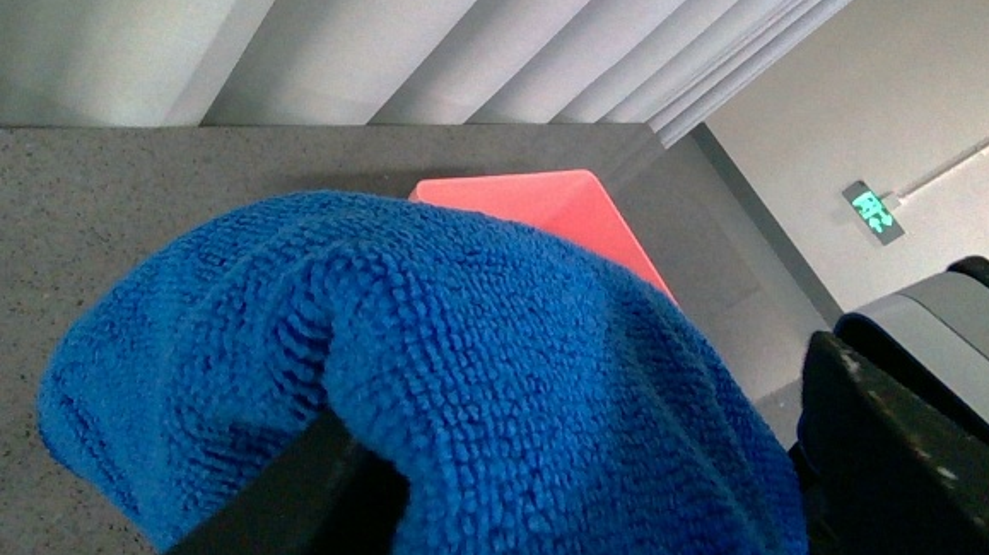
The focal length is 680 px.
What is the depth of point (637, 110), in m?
1.11
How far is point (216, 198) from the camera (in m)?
0.50
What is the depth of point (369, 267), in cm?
7.8
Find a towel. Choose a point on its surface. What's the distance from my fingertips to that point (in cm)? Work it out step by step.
Where the fingertips would meet: pixel (606, 358), depth ≈ 10.2 cm
Towel: pixel (583, 453), depth ≈ 8.0 cm
Ahead = object depth - fingertip depth = 8.0 - 10.2 = -2.2 cm
Right of the fingertips ≈ -0.5 cm
Down from the fingertips ≈ 0.7 cm
Distance = √(ahead² + right² + down²) = √((-2.2)² + (-0.5)² + 0.7²) = 2.4 cm
